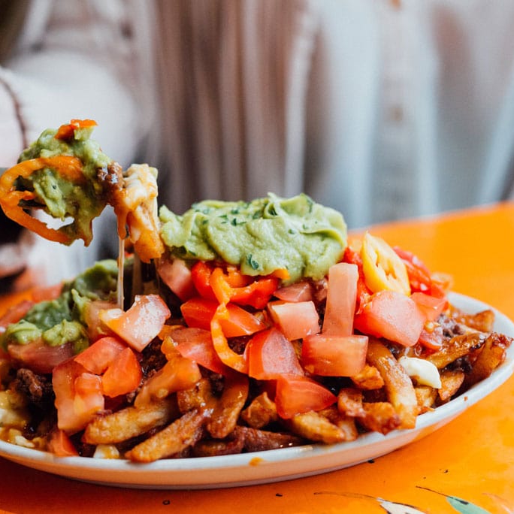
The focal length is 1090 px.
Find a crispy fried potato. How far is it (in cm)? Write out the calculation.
Position in the image: (129, 422)
Opposite edges: (82, 438), (176, 407)
Size in pixels = sqrt((176 - 82)**2 + (438 - 407)**2) = 99 px
Real size ~ 4.5 cm
Distance = focal length * real size / size in pixels = 1090 * 4.5 / 99 = 49.5 cm
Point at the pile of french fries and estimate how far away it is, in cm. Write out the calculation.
Position in the image: (258, 417)
Opposite edges: (0, 436), (504, 355)
Size in pixels = sqrt((504 - 0)**2 + (436 - 355)**2) = 510 px
Real size ~ 22.9 cm
Distance = focal length * real size / size in pixels = 1090 * 22.9 / 510 = 48.9 cm
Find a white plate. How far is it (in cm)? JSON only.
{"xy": [213, 464], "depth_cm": 45.3}
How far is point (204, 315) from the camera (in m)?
0.51
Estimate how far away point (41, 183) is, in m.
0.53
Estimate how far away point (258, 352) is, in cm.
49.4
